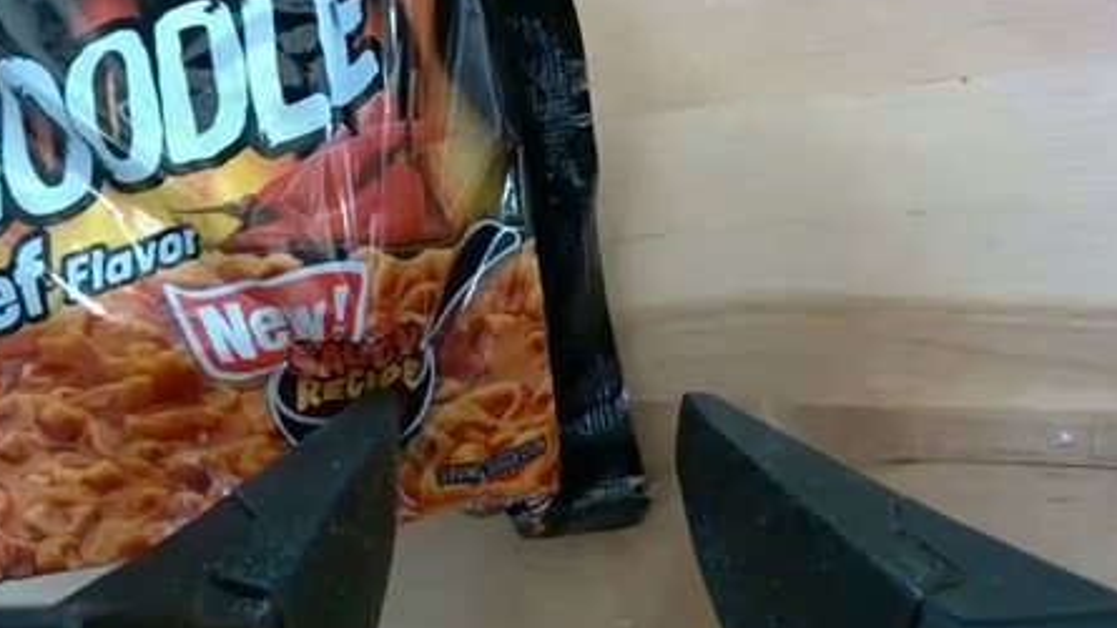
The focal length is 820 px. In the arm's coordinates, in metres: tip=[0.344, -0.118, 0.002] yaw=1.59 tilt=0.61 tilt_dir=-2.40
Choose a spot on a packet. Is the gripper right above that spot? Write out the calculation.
Packet: at (141, 144)
Spot straight below the gripper: (558, 439)
Error right in the image ~ -0.036 m
Error up in the image ~ 0.035 m
Image right, in the arm's axes = (cos(yaw), sin(yaw)) = (cos(1.59), sin(1.59)) = (-0.019, 1.000)
Image up, in the arm's axes = (-sin(yaw), cos(yaw)) = (-1.000, -0.019)
Move = error right * image right + error up * image up = -0.036 * (-0.019, 1.000) + 0.035 * (-1.000, -0.019) = (-0.034, -0.037) m
Target = tip + move = (0.344, -0.118) + (-0.034, -0.037) = (0.310, -0.155) m
Distance to move = sqrt((-0.034)**2 + (-0.037)**2) = 0.050 m
Lined up (within 0.02 m)? 0.050 >= 0.02, so no
